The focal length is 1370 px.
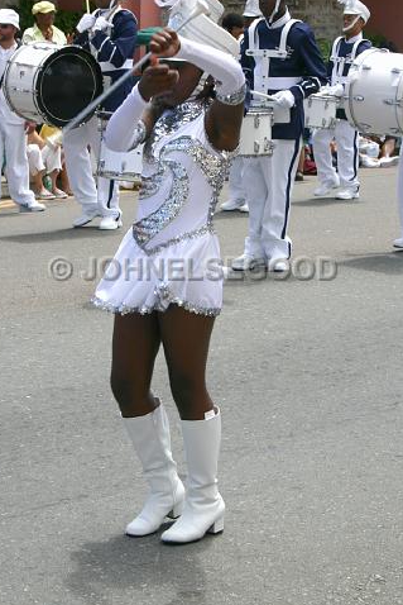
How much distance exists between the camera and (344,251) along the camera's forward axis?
34.5 feet

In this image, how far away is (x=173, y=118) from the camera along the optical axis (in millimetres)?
4558

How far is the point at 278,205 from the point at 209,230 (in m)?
5.00

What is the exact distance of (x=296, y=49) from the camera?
372 inches

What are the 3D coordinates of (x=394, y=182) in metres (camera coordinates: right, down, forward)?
(2.24, -1.38, 15.83)

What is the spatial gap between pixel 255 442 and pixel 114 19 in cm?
640

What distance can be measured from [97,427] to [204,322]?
57.1 inches

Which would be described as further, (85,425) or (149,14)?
(149,14)

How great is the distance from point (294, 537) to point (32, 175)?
950cm

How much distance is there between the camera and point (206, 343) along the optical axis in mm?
4551

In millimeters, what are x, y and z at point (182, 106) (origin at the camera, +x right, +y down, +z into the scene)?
(-63, -651, 4553)

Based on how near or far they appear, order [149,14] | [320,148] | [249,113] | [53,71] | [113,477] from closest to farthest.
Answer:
[113,477] → [249,113] → [53,71] → [320,148] → [149,14]

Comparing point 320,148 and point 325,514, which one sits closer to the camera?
point 325,514

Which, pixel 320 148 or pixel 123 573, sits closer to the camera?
pixel 123 573

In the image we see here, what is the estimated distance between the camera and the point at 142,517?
4.65 m

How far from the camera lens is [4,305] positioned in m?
8.28

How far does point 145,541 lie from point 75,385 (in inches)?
77.7

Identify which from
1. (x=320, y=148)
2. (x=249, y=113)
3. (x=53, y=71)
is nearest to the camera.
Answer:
(x=249, y=113)

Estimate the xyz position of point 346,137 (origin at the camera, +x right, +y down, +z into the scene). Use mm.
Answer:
(1542, -1749, 14491)

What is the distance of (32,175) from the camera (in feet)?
45.0

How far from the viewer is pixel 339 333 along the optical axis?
7713 mm

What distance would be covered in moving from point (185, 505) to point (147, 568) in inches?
13.3

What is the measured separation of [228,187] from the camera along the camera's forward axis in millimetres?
14557
